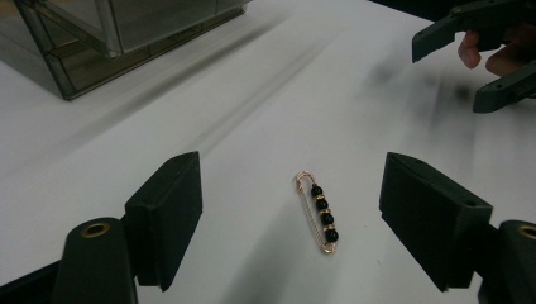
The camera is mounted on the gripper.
how long the small gold-coloured safety pin seen at (326, 243) in real life
I need it in centimeters. Leave out the unit.
5.4
In this image, is the small gold-coloured safety pin seen at (326, 243) narrower than 3 cm?
yep
From where this photo was taken, how far away is the small gold-coloured safety pin seen at (326, 243) in centimeters? Leave out the unit.
15.6
